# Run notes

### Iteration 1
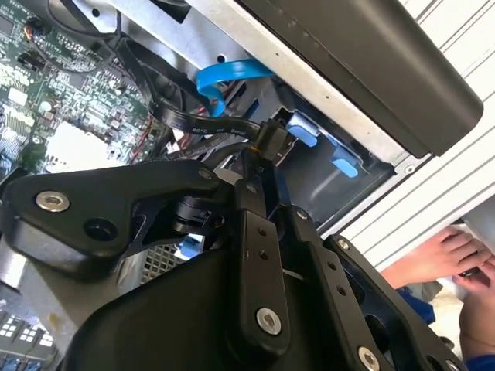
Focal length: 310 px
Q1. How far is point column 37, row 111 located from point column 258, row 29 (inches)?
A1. 10.1in.

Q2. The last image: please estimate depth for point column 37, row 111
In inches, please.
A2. 10.9in.

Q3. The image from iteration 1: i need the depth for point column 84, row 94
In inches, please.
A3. 10.7in.


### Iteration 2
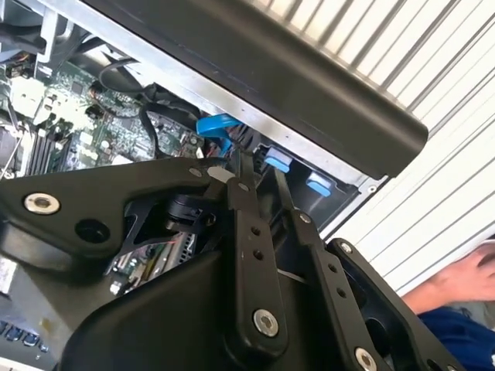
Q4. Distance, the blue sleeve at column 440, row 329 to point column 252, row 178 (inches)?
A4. 30.7in.

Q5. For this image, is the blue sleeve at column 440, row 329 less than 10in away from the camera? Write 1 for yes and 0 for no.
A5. 0

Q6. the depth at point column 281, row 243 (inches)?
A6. 4.8in.

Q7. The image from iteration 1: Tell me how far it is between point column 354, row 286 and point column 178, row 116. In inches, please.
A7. 3.4in.

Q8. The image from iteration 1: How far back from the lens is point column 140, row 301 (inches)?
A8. 2.5in.

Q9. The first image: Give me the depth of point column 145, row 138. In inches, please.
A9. 11.8in.

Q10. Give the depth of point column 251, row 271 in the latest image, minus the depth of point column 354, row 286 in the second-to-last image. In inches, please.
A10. -1.1in.

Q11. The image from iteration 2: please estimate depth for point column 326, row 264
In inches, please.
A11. 3.8in.

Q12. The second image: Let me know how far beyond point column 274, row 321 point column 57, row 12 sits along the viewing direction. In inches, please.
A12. 3.3in.

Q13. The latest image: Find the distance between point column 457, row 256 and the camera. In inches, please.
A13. 16.9in.

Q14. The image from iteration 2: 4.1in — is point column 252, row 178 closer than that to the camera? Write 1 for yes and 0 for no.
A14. 0

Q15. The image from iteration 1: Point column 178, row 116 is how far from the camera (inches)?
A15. 4.2in.

